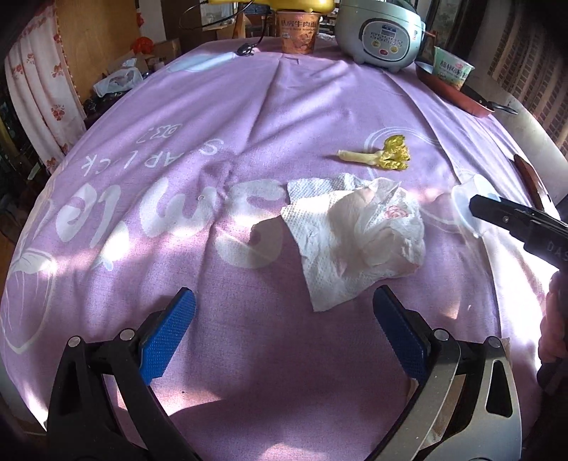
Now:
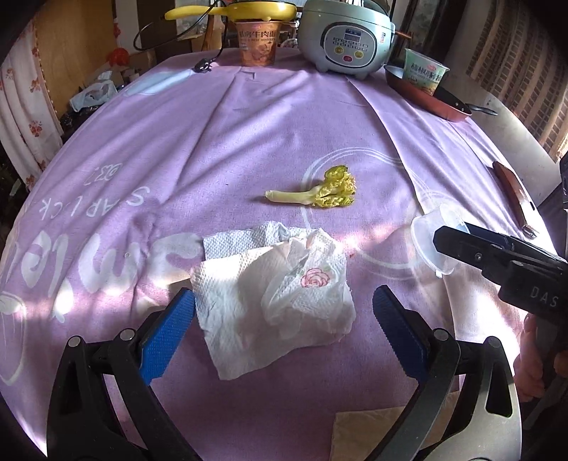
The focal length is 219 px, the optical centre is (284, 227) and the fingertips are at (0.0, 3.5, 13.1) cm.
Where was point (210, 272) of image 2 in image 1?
[303, 207]
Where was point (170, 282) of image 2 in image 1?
[254, 221]
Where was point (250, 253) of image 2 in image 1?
[336, 194]
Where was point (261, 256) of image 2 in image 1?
[346, 196]
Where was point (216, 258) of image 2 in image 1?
[304, 198]
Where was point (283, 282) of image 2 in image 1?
[376, 211]
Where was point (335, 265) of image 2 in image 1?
[410, 204]
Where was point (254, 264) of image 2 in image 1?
[341, 202]
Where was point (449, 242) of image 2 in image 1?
[482, 207]
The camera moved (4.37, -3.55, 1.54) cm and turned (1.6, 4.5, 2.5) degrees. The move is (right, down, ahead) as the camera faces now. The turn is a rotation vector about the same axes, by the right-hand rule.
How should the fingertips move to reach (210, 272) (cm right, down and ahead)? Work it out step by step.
In image 1: (303, 207)
Lens distortion: small
Corrected for the turn = (303, 207) rotated by (-1.6, -4.5, -2.5) degrees = (285, 213)
Shift in x = 285 - 210 = 75 px
Pixels from centre = 285 - 284 = 1 px
Depth = (focal length * move right - pixels from centre * move ahead) / shift = (219 * 4.37 - 1 * 1.54) / 75 = (957.03 - 1.54) / 75 = 955.49 / 75 = 12.7 cm
Right of the camera: about -4.6 cm
Down from the camera: about 2.8 cm
From the fingertips = (right, down, depth) - fingertips = (-4.6, 2.8, 12.7) - (0.0, 3.5, 13.1) = (-4.6, -0.7, -0.4) cm
Would closing now pinch that exact spot? maybe
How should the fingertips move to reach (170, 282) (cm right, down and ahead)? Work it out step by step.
In image 1: (254, 221)
Lens distortion: too large to triangulate
Depth: about 12.7 cm
Right of the camera: about -7.5 cm
Down from the camera: about 3.6 cm
From the fingertips = (right, down, depth) - fingertips = (-7.5, 3.6, 12.7) - (0.0, 3.5, 13.1) = (-7.5, 0.1, -0.4) cm
Would closing now pinch that exact spot? no
